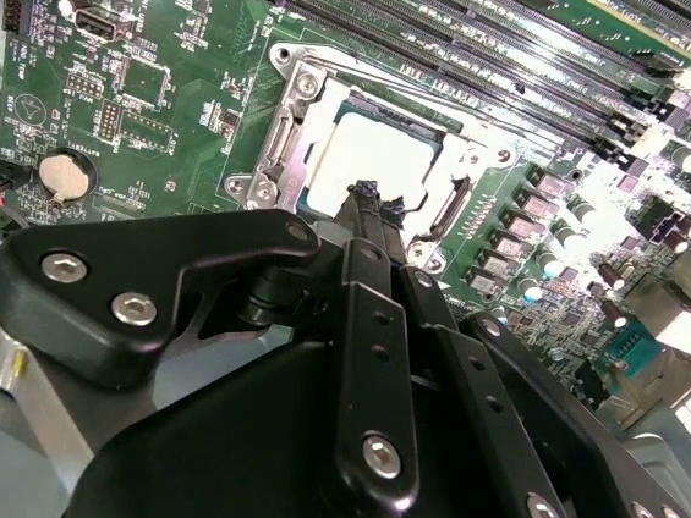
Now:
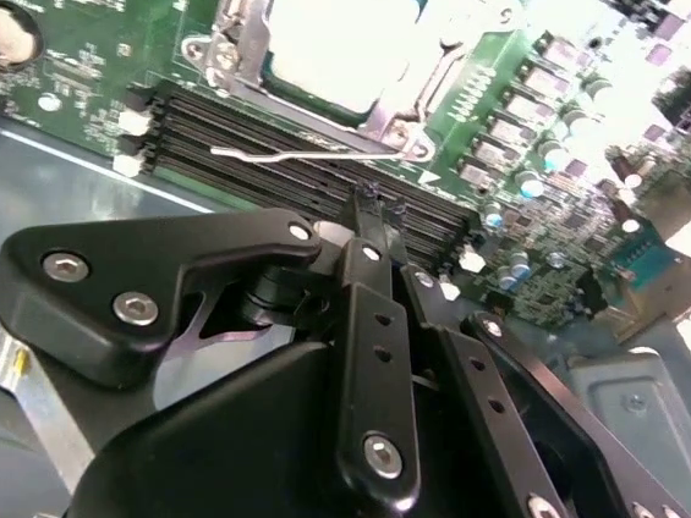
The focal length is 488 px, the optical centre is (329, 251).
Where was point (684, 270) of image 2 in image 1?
[670, 359]
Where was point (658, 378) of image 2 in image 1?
[667, 462]
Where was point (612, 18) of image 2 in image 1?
[587, 157]
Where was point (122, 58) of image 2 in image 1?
[168, 192]
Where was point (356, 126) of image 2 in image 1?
hidden
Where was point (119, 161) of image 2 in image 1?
hidden
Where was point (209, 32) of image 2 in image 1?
[251, 171]
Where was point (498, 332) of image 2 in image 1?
on the gripper
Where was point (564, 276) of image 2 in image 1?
[564, 368]
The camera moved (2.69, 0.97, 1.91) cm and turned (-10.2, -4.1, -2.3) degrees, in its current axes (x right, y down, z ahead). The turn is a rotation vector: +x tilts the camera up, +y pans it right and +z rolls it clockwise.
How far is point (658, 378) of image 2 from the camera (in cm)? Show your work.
Same point in image 1: (667, 462)
Lens distortion: small
With the camera's turn undone = (667, 462) rotated by (10.2, 4.1, 2.3) degrees = (691, 387)
Disparity in x = 691 − 658 = 33 px
Pixels from centre = 691 − 329 = 362 px
Depth = (focal length × move right − pixels from centre × move ahead) / disparity = (488 × 2.69 − 362 × 1.91) / 33 = (1312.72 − 691.42) / 33 = 621.3 / 33 = 18.8 cm
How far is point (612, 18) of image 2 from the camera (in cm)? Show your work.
Same point in image 1: (587, 157)
Lens distortion: small
With the camera's turn undone = (587, 157) rotated by (10.2, 4.1, 2.3) degrees = (654, 69)
Disparity in y = 69 − 18 = 51 px
Pixels from centre = 69 − 251 = -182 px
Depth = (focal length × move down − pixels from centre × move ahead) / disparity = (488 × 0.97 − (-182) × 1.91) / 51 = (473.36 − (-347.62)) / 51 = 820.98 / 51 = 16.1 cm
